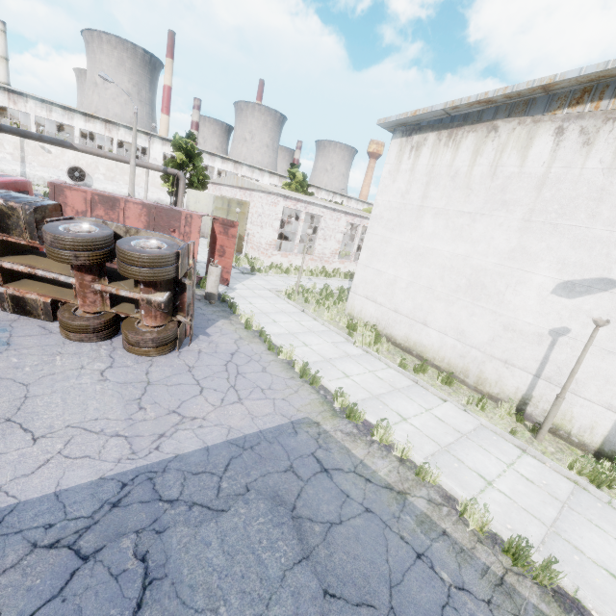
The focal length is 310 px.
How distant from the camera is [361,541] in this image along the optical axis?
14.1 ft

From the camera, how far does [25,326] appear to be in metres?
7.57

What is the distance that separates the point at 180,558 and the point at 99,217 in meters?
12.5

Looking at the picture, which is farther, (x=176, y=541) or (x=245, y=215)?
(x=245, y=215)

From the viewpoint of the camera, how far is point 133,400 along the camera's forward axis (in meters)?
5.94

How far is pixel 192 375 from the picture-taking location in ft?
23.5

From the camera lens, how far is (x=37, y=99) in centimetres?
3550

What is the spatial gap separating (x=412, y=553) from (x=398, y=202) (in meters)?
10.9

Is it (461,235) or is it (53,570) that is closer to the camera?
(53,570)

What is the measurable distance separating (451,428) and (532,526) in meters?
2.41

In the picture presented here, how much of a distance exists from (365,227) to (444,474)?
26248mm

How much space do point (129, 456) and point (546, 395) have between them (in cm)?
991

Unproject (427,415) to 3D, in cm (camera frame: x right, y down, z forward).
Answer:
(304, 272, 782)

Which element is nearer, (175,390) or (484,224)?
(175,390)

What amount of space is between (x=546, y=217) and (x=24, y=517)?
39.1ft

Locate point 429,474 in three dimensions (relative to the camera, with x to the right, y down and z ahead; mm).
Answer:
(2224, 3032, 5625)

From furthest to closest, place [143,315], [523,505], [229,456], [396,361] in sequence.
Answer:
[396,361] > [143,315] > [523,505] > [229,456]

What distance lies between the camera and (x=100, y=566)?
10.9ft

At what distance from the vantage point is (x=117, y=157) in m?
26.4

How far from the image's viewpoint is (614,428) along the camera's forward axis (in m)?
7.35

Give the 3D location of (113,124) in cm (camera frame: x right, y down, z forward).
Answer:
(-2547, -2396, 4025)

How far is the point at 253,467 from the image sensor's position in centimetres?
508

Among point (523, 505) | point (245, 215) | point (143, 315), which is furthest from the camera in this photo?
point (245, 215)
